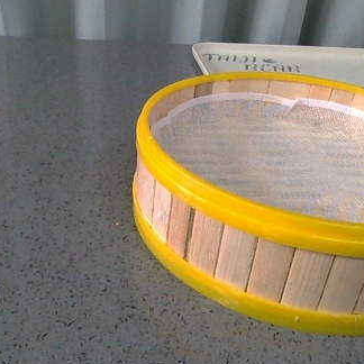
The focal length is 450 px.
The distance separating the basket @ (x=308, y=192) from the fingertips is 8.7in.
